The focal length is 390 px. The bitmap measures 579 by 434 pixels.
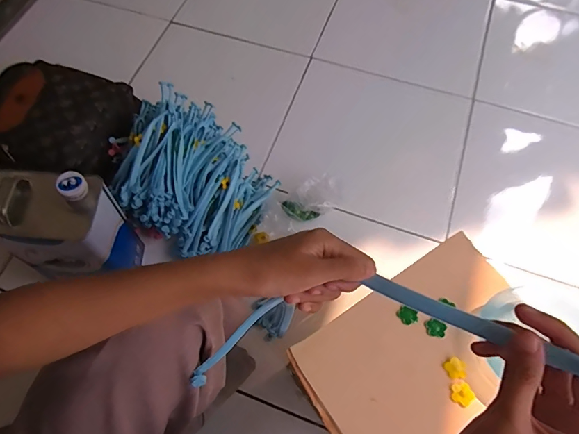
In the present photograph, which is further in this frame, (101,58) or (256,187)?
(101,58)

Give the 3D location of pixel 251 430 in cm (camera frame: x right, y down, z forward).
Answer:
(-6.4, 34.5, 61.6)

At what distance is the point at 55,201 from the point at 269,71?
0.617 m

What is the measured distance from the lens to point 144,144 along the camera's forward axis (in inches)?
25.69

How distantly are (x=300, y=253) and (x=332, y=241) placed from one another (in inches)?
1.23

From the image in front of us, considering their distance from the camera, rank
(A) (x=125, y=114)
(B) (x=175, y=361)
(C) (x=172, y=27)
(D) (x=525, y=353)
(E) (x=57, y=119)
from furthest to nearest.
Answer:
(C) (x=172, y=27)
(A) (x=125, y=114)
(E) (x=57, y=119)
(B) (x=175, y=361)
(D) (x=525, y=353)

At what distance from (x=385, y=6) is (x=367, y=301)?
0.913m

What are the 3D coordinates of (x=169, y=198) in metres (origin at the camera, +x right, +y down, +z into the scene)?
(-0.213, -0.031, 0.666)

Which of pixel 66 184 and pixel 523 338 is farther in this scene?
pixel 66 184

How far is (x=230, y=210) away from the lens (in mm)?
714

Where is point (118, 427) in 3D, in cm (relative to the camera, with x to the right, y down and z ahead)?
(-14.8, 18.2, 31.6)

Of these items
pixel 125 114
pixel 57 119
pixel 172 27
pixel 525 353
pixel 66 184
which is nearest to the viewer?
pixel 525 353

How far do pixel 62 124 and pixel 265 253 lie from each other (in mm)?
589

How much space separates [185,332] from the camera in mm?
315

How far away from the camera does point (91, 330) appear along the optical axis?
27.8 cm

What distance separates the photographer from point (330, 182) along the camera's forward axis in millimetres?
791

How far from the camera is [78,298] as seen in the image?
0.881 ft

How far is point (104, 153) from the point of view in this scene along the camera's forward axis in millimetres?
742

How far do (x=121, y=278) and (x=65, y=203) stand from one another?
0.307 metres

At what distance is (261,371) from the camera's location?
646 millimetres

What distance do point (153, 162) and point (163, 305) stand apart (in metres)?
0.429

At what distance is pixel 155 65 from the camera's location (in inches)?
37.41
